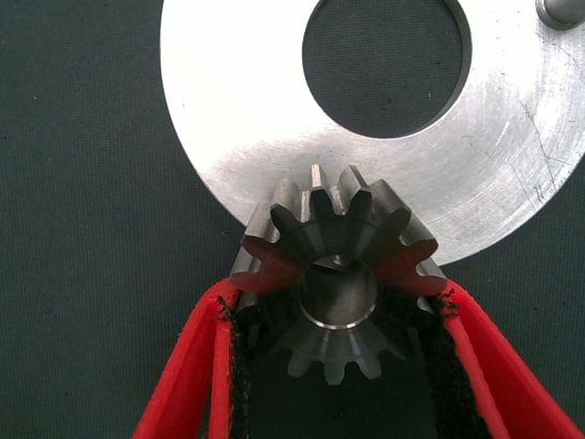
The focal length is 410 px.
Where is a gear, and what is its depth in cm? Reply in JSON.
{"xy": [331, 250], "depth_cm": 7.7}
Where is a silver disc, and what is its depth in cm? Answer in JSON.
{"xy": [515, 130], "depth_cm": 12.6}
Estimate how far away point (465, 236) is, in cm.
13.1
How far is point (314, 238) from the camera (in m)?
0.077
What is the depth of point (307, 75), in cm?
13.1
